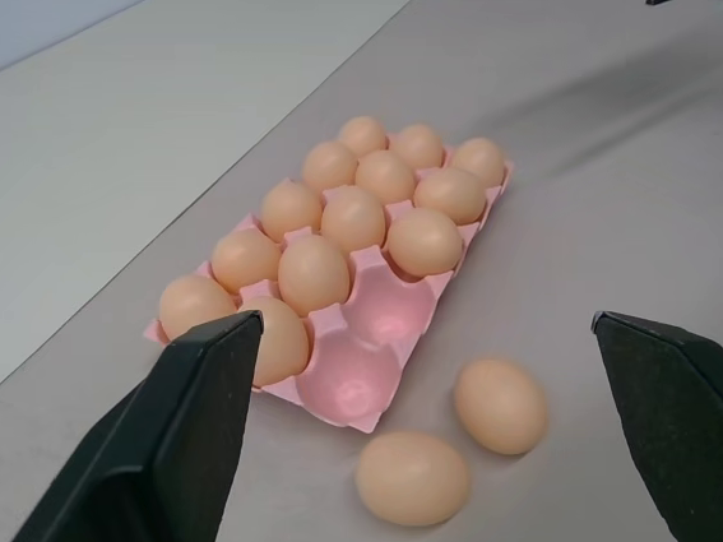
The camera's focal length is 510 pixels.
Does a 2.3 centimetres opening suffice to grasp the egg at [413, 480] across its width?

no

